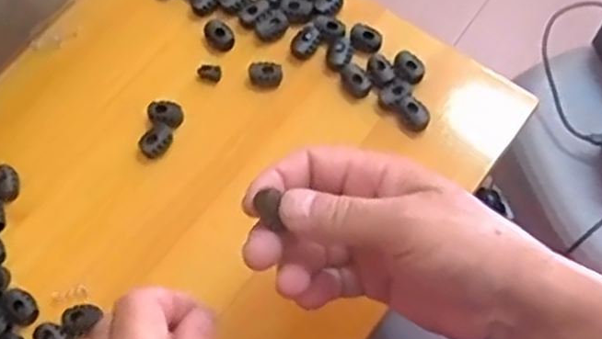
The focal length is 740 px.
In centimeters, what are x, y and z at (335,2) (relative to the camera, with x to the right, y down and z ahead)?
(2.4, -11.4, 50.6)

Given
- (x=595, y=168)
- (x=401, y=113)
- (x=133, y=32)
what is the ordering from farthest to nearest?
(x=595, y=168)
(x=133, y=32)
(x=401, y=113)

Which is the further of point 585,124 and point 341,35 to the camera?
point 585,124

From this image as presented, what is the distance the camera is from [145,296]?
0.33 meters

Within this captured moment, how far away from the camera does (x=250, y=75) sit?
1.588ft

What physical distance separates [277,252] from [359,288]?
0.06 meters

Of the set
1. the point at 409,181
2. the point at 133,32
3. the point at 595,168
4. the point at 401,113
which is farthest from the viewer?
the point at 595,168

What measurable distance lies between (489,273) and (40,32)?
0.35 m

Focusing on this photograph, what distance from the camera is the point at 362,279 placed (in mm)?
383

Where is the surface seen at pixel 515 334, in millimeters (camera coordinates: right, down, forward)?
(98, 76, 335)

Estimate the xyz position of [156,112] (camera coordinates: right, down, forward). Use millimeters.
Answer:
(-92, -36, 476)

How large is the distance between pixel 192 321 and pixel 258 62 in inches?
7.92

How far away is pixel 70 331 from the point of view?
1.386 ft

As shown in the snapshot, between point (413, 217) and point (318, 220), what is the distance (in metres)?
0.04

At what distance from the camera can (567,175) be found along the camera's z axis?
0.66m

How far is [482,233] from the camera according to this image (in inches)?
12.53

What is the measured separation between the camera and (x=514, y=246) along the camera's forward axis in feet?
1.05

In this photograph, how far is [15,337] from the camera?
1.390 feet

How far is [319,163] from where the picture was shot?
1.182 feet

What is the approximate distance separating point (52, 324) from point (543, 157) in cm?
45.0

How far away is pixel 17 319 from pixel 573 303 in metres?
0.30

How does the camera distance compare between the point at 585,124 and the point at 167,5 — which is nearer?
the point at 167,5

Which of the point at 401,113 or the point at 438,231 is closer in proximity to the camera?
the point at 438,231
